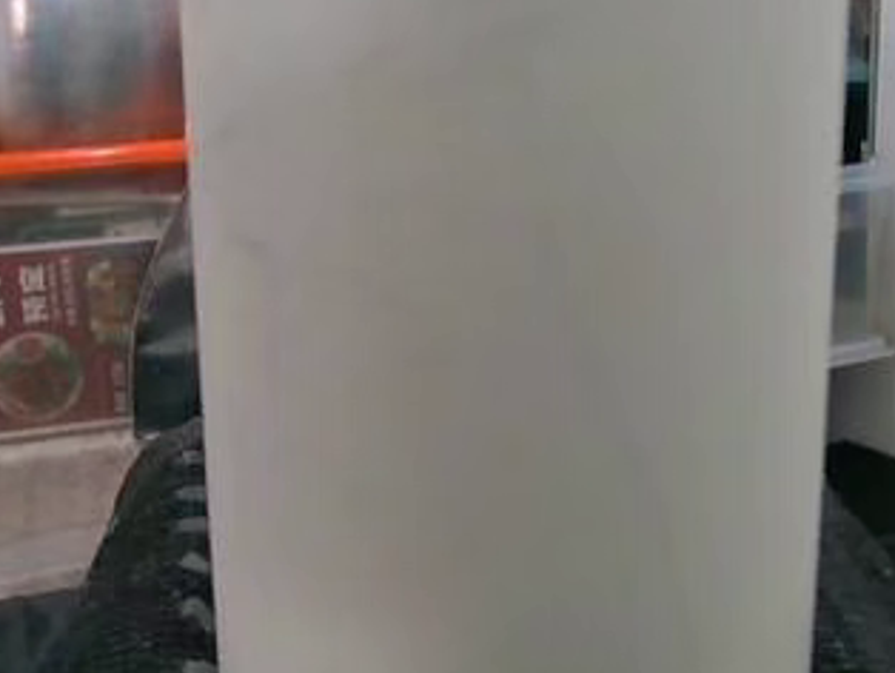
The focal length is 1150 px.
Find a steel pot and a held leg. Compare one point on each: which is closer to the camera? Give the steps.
Steel pot: pixel (35, 21), depth ≈ 115.6 cm
Held leg: pixel (514, 383), depth ≈ 5.4 cm
Depths: 5.4 < 115.6
Closer: held leg
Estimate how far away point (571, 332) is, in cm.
5.5
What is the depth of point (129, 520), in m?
0.074
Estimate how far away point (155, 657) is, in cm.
6.3
